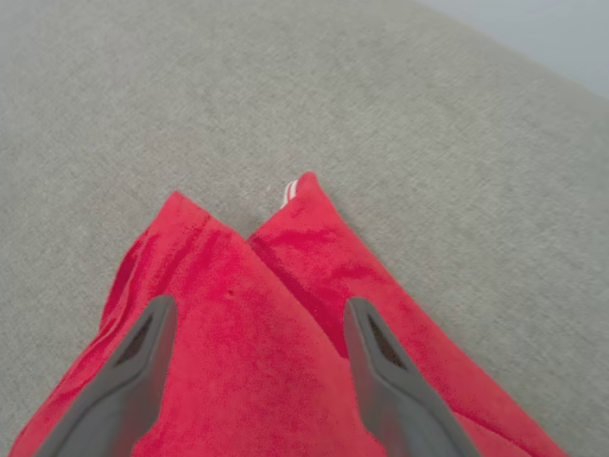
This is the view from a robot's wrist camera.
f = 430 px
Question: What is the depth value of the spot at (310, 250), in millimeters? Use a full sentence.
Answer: Looking through the camera, the spot at (310, 250) is about 222 mm away.

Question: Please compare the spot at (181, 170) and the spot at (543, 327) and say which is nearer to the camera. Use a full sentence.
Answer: Between the spot at (181, 170) and the spot at (543, 327), the lens is nearest to the spot at (543, 327).

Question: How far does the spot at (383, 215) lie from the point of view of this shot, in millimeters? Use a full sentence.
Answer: From where the picture was taken, the spot at (383, 215) is about 242 mm away.

